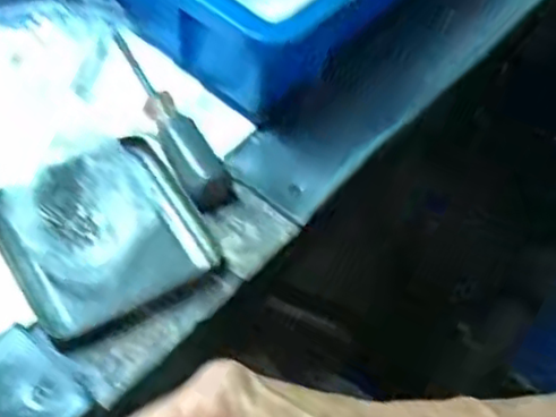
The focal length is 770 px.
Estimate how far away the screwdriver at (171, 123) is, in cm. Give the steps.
Opposite edges: (112, 33), (227, 205)
True size across the view ≈ 11.2 cm
Apparent size = √((227 − 112)² + (205 − 33)²) = 207 px
Depth = focal length × true size ÷ apparent size = 770 × 11.2 ÷ 207 = 41.7 cm
